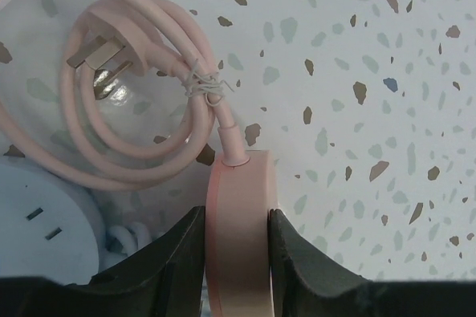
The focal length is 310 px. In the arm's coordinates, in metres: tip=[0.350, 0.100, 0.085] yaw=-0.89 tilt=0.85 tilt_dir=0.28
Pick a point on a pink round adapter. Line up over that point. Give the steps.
Pink round adapter: at (240, 192)
Going straight down, the gripper lands at: (237, 213)
Offset right in the image ~ -0.004 m
Offset up in the image ~ 0.013 m
Image right, in the arm's axes = (cos(yaw), sin(yaw)) = (cos(-0.89), sin(-0.89)) = (0.629, -0.777)
Image up, in the arm's axes = (-sin(yaw), cos(yaw)) = (0.777, 0.629)
Move = offset right * image right + offset up * image up = -0.004 * (0.629, -0.777) + 0.013 * (0.777, 0.629) = (0.008, 0.011) m
Target = tip + move = (0.350, 0.100) + (0.008, 0.011) = (0.358, 0.111) m
Length of the move = sqrt(0.008**2 + 0.011**2) = 0.014 m
Lined up before the move (within 0.02 m)? 0.014 < 0.02, so yes
